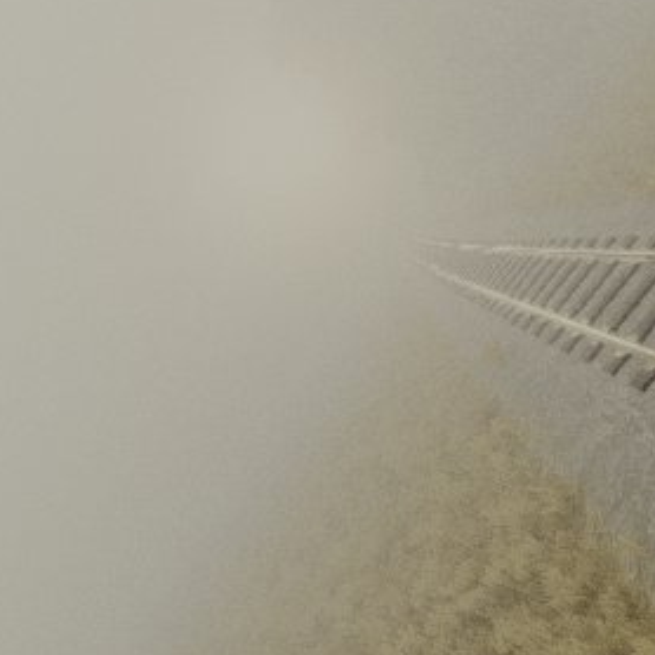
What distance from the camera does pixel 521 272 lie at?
22.8 metres

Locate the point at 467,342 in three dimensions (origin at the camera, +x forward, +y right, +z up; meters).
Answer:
(23.81, 3.89, -0.39)

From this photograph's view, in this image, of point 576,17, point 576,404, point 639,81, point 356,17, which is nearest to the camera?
point 576,404

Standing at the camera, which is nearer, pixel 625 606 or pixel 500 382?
pixel 625 606

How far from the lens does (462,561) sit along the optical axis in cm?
1251

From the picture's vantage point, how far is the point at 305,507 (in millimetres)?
31892

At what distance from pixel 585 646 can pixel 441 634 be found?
11.6 feet

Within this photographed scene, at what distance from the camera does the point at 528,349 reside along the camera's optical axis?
56.1 ft

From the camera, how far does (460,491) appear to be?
15520 mm

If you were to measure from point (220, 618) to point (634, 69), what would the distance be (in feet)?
87.9

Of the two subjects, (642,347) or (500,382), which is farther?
(500,382)

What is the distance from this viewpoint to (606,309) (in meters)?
14.4

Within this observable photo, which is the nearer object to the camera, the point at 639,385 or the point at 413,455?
the point at 639,385

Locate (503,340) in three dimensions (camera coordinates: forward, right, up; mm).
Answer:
(19863, 4062, -259)

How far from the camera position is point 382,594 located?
1624 centimetres

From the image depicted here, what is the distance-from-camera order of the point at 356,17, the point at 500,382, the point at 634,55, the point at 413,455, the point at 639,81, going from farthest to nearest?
the point at 356,17, the point at 634,55, the point at 639,81, the point at 413,455, the point at 500,382

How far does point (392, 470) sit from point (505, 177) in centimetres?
2695

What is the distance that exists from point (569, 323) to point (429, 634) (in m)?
6.01

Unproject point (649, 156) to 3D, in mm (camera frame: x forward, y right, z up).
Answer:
(20590, 7636, 4297)
